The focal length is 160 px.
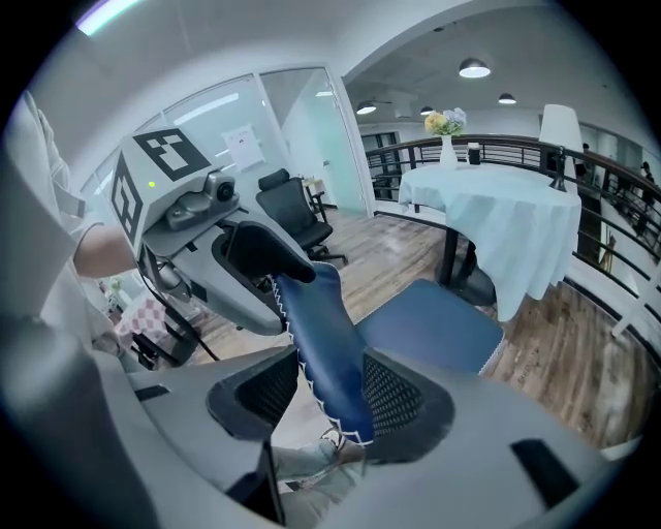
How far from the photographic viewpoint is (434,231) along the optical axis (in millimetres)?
1564

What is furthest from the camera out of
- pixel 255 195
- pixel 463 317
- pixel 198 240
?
pixel 255 195

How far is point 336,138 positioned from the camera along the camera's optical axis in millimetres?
1951

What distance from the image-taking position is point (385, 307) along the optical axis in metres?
0.565

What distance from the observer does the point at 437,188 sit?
0.479 m

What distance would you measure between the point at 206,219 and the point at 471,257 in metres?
1.581

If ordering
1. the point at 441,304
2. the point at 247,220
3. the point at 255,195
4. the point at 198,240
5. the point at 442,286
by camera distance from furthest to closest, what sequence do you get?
the point at 255,195, the point at 442,286, the point at 441,304, the point at 247,220, the point at 198,240

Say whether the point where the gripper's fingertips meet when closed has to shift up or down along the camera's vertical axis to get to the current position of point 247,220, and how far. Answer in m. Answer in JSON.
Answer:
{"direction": "up", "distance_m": 0.103}

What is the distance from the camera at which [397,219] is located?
208.7 centimetres

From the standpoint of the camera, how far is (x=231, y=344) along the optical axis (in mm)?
1184

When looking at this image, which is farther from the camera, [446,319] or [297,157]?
[297,157]

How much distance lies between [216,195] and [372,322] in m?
0.553

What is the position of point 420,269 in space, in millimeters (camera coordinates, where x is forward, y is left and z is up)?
(1208, -756, 4)

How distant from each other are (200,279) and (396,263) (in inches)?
57.12

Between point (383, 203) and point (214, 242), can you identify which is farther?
point (383, 203)

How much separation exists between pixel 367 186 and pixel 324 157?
41.80 inches

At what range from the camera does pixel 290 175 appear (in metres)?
1.621

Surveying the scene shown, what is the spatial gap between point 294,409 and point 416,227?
2112mm

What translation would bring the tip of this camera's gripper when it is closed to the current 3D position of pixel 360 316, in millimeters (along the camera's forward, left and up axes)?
(958, -218, -279)

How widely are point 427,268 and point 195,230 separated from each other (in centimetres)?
142.6

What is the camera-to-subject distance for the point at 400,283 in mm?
1170

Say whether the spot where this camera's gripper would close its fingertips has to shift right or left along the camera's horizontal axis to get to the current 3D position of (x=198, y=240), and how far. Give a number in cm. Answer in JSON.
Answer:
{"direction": "left", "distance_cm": 9.5}

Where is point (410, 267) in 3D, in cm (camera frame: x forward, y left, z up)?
(127.5, -69.4, 2.3)

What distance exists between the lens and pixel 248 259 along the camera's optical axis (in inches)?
6.45

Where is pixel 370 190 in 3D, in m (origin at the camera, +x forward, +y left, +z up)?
(2.194, -0.599, 1.207)

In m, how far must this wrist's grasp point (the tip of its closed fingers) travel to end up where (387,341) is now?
0.437

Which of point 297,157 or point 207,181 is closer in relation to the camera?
point 207,181
